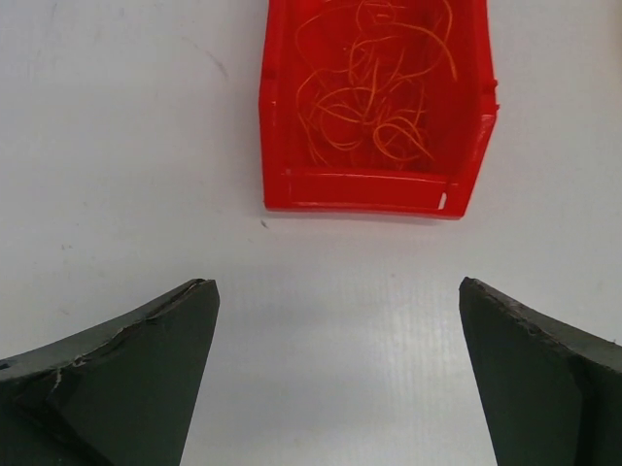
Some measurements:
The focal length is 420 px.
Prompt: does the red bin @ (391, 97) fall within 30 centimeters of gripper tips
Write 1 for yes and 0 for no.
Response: 1

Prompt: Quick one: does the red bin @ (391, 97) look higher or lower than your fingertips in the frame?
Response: higher

